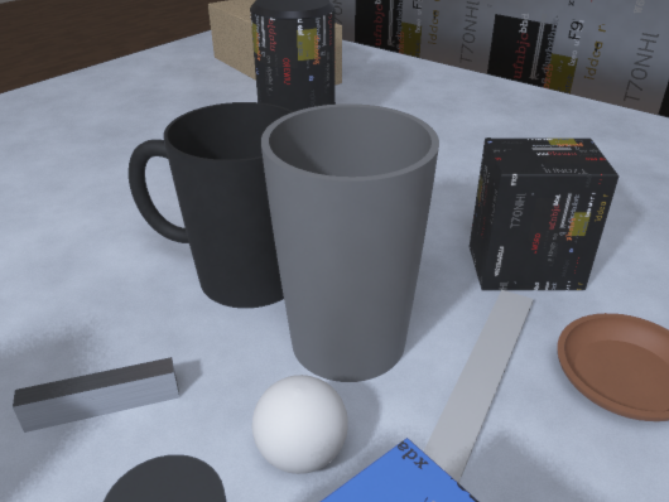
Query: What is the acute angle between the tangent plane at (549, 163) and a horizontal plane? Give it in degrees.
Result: 0
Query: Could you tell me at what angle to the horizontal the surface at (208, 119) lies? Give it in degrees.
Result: 88
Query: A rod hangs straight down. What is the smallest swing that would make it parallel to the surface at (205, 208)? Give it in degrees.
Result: 3
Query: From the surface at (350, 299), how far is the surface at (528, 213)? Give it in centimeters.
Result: 13.1
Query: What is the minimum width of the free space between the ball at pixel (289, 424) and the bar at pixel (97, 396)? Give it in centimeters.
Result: 5.2
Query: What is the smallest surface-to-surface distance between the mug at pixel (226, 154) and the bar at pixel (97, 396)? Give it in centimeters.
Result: 6.2
